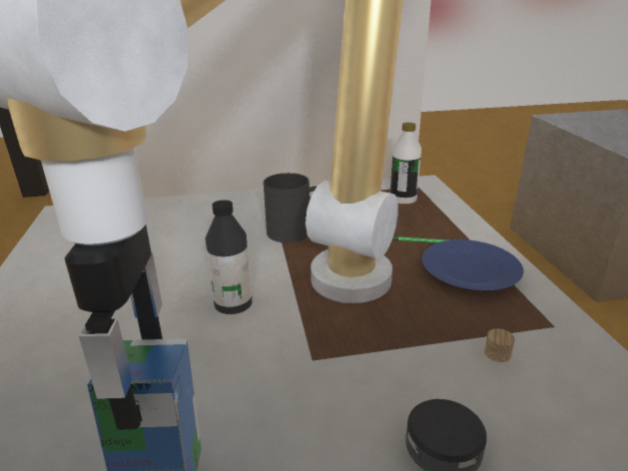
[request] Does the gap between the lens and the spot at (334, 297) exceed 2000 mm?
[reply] No.
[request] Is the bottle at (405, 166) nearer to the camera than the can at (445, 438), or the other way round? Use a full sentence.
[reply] In this photo, of the can at (445, 438) and the bottle at (405, 166), the one closer to the camera is the can.
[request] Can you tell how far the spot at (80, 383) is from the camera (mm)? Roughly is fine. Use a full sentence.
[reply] In camera coordinates, the spot at (80, 383) has a depth of 650 mm.
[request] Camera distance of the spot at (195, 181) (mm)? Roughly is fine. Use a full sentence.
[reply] The scene depth at the spot at (195, 181) is 1361 mm.
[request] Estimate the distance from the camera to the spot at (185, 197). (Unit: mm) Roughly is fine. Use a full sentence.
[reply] The spot at (185, 197) appears at a camera distance of 1193 mm.
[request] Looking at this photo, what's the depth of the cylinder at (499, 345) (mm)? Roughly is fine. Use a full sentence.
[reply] In this image, the depth of the cylinder at (499, 345) is roughly 662 mm.
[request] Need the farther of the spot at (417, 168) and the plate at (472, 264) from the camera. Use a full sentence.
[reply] As for the spot at (417, 168) and the plate at (472, 264), the farther away is the spot at (417, 168).
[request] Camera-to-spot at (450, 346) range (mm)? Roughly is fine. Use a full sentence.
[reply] Measured from the camera, the spot at (450, 346) is 703 mm away.
